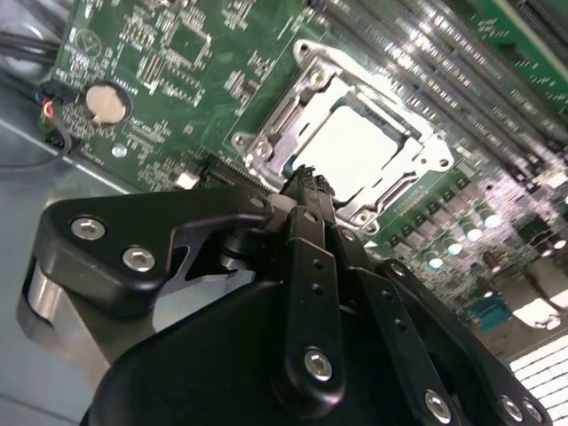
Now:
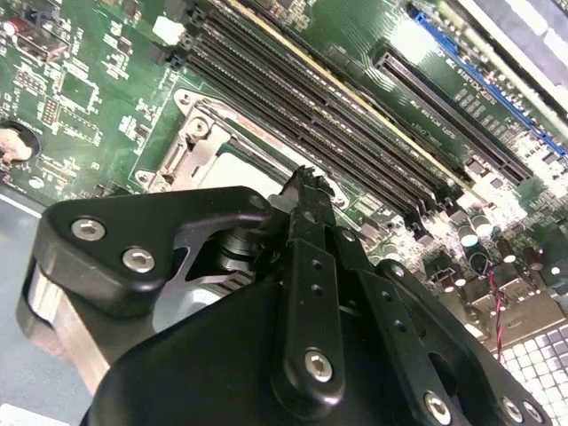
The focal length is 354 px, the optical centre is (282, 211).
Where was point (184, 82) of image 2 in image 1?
[304, 31]
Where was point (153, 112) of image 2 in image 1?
[266, 66]
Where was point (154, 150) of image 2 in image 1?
[257, 109]
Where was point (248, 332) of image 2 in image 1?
on the gripper
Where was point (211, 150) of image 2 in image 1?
[326, 104]
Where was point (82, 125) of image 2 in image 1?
[184, 83]
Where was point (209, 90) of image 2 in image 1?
[330, 40]
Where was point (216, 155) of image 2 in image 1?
[331, 111]
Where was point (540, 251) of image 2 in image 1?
out of view
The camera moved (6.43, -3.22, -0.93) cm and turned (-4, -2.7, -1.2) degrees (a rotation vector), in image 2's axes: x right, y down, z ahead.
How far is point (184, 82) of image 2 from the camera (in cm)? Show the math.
In image 1: (304, 31)
Lens distortion: small
Without the rotation = (304, 31) rotated by (4, 2.7, 1.2) degrees = (326, -1)
Shift in x = 326 - 184 = 142 px
Pixels from centre = 326 - 282 = 44 px
Depth = (focal length * move right - pixels from centre * move ahead) / shift = (354 * 6.43 - 44 * (-0.93)) / 142 = (2276.22 - (-40.92)) / 142 = 2317.14 / 142 = 16.3 cm
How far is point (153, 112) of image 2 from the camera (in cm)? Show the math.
In image 1: (266, 66)
Lens distortion: small
Without the rotation = (266, 66) rotated by (4, 2.7, 1.2) degrees = (286, 36)
Shift in x = 286 - 153 = 133 px
Pixels from centre = 286 - 282 = 4 px
Depth = (focal length * move right - pixels from centre * move ahead) / shift = (354 * 6.43 - 4 * (-0.93)) / 133 = (2276.22 - (-3.72)) / 133 = 2279.94 / 133 = 17.1 cm
